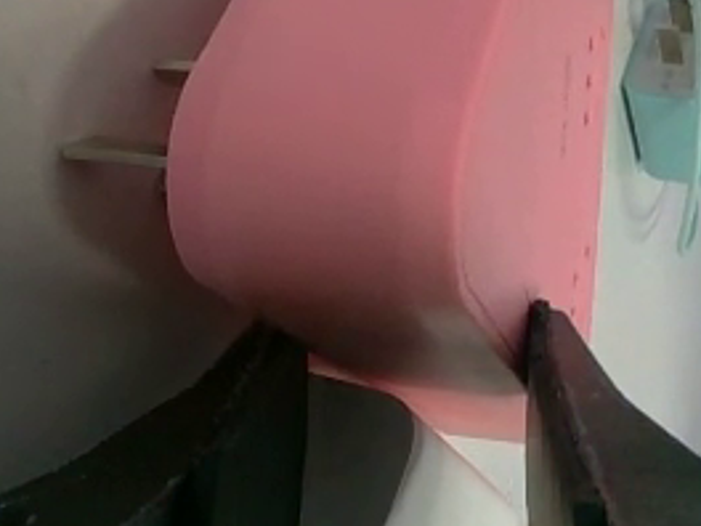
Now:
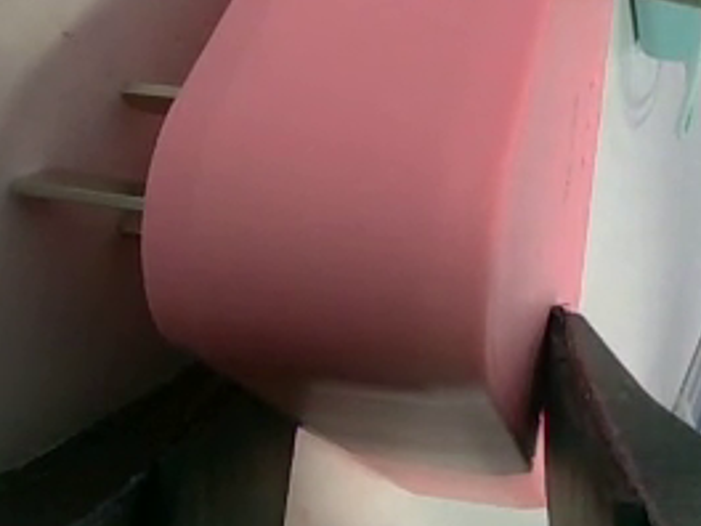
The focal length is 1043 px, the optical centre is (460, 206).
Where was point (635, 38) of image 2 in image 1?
[637, 158]
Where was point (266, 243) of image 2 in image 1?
moved
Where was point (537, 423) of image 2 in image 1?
moved
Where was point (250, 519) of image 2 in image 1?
on the gripper
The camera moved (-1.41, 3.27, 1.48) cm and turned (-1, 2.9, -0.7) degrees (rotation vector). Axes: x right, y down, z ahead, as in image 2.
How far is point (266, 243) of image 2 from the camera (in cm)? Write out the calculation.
Same point in image 1: it moved, so can't triangulate
Depth by eye ≈ 8.9 cm
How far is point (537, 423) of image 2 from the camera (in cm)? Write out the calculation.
Same point in image 1: it moved, so can't triangulate
Depth by eye ≈ 13.4 cm
